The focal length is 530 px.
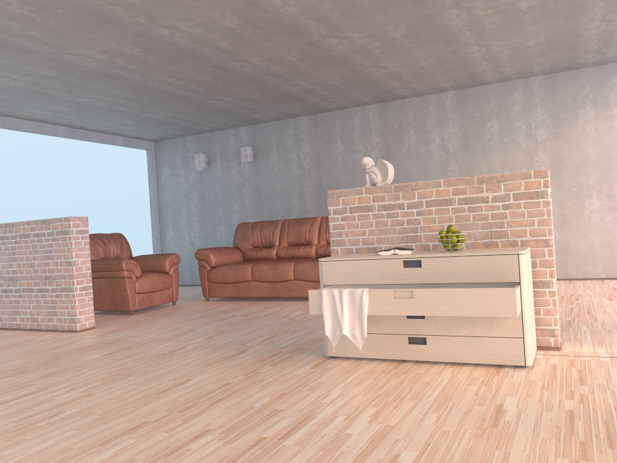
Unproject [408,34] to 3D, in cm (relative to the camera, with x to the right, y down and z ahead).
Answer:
(88, -175, 474)

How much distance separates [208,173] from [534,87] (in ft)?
16.2

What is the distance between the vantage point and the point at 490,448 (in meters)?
1.83

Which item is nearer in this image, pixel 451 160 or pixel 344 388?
pixel 344 388

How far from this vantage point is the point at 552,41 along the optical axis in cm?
521

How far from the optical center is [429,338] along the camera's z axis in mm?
2974

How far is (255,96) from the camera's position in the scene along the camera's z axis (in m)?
6.55

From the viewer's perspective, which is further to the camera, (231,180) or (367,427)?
(231,180)

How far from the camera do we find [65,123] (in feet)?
24.1

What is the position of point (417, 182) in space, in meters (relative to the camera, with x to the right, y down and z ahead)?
(0.70, -0.31, 3.44)

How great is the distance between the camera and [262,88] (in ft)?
20.4

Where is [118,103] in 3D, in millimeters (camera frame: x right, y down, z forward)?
(-2293, -1544, 6444)

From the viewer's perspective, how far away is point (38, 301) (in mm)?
5079

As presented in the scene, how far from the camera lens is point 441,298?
8.95ft

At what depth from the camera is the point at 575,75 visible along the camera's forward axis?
627 cm

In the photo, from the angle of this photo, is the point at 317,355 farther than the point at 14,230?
No

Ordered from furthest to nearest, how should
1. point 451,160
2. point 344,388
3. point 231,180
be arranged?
point 231,180, point 451,160, point 344,388

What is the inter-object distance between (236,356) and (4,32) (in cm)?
309

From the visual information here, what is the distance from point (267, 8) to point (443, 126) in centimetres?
362

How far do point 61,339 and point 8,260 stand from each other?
50.0 inches

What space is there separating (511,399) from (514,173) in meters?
1.42

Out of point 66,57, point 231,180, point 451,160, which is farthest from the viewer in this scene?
point 231,180

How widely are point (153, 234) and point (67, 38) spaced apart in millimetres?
5028
